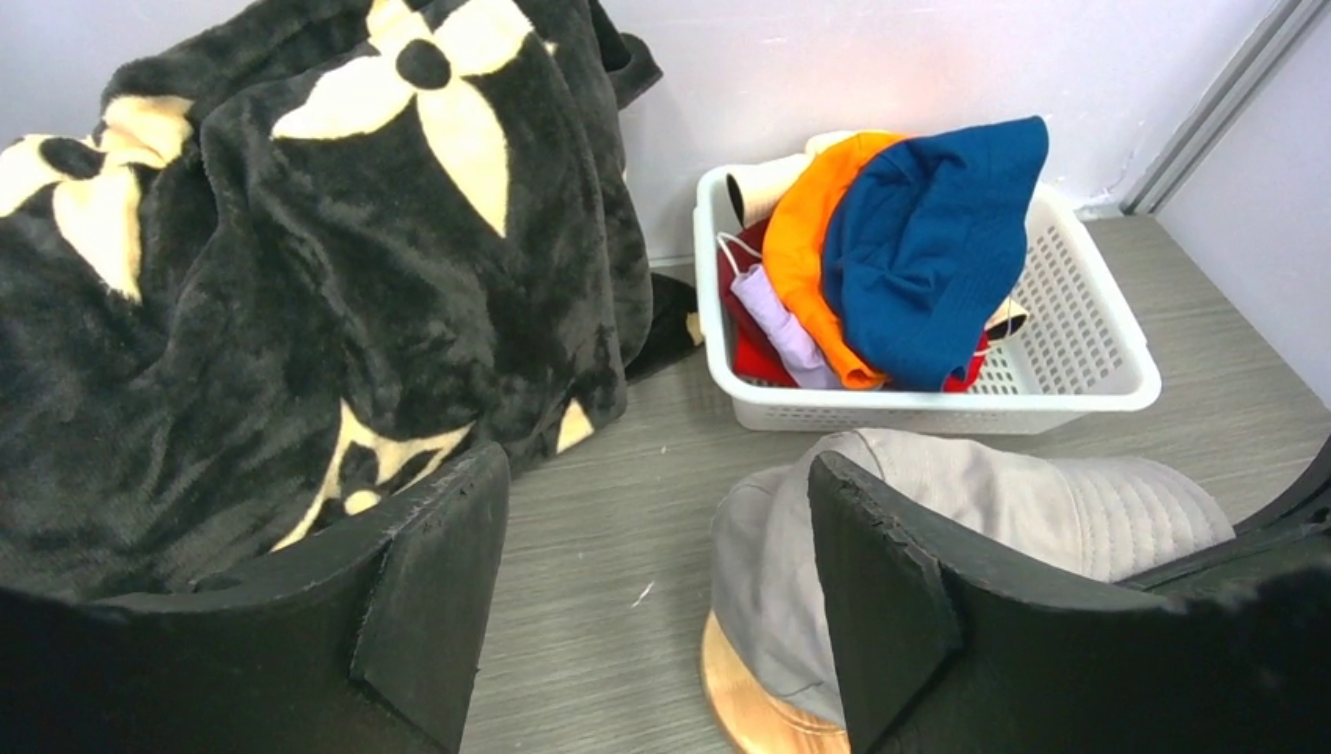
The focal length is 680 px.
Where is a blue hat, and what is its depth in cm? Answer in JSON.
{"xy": [926, 226], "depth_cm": 55.1}
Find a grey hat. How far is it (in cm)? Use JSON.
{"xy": [1107, 517], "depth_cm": 28.1}
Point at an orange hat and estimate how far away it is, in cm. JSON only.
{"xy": [791, 244], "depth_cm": 59.4}
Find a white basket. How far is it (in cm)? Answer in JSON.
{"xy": [1069, 369], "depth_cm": 58.2}
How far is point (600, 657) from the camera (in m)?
0.471
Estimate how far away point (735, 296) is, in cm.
52.8
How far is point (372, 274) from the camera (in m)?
0.355
